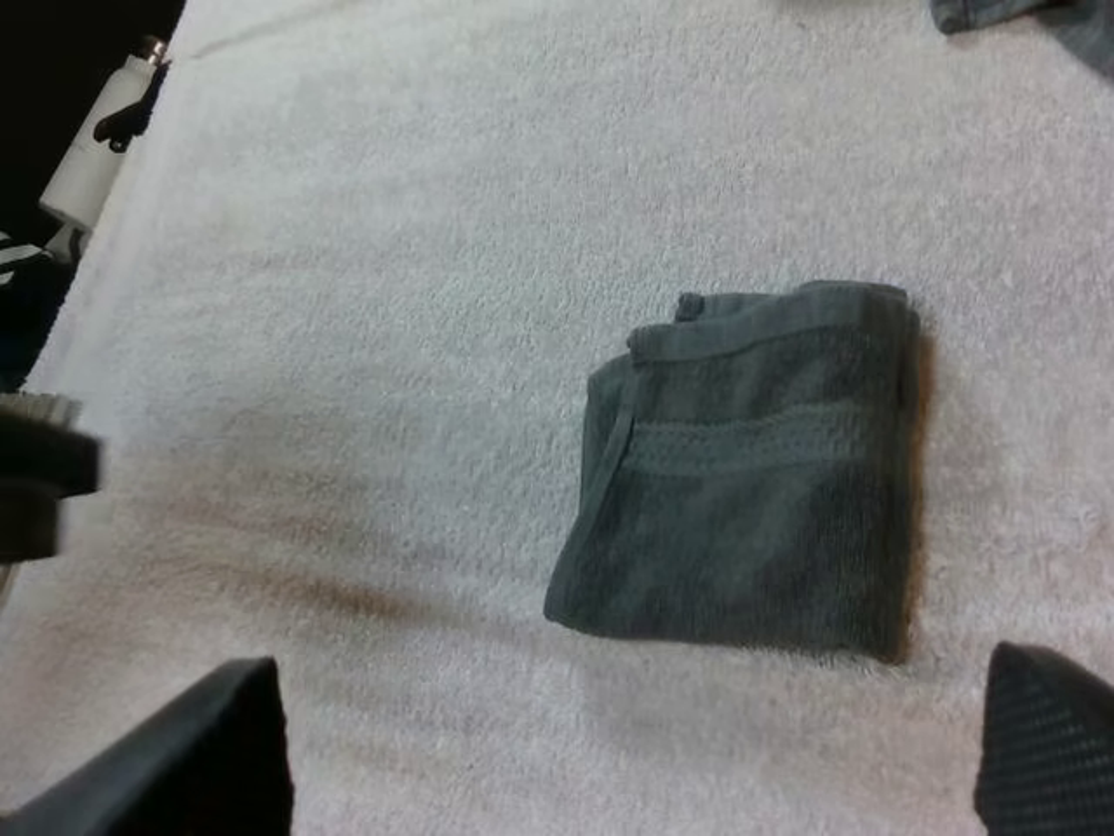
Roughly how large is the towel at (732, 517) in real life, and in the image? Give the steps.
Real size ≈ 15.1 cm
Opposite edges: (722, 642), (751, 295)
Apparent size = √((751 − 722)² + (642 − 295)²) = 348 px
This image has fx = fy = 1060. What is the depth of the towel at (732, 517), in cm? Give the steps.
Depth = focal length × real size / apparent size = 1060 × 15.1 / 348 = 46.0 cm
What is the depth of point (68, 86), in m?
1.25
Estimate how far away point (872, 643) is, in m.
0.39
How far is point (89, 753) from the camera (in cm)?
59.0
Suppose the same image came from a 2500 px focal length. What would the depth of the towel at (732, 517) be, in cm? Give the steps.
Depth = focal length × real size / apparent size = 2500 × 15.1 / 348 = 108.5 cm
